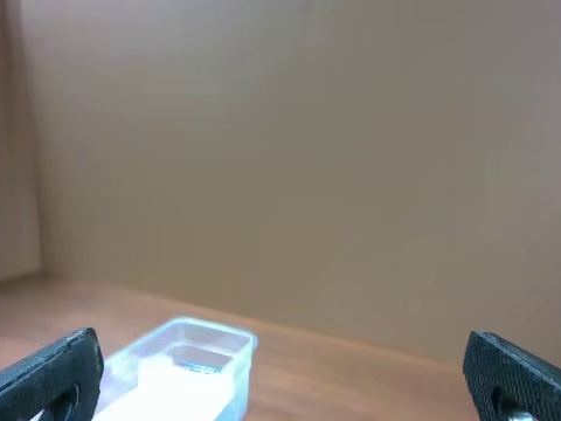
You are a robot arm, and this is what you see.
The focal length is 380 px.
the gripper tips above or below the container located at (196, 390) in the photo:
above
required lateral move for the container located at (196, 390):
left
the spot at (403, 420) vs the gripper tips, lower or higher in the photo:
lower
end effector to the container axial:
23 cm
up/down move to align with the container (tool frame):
30 cm down
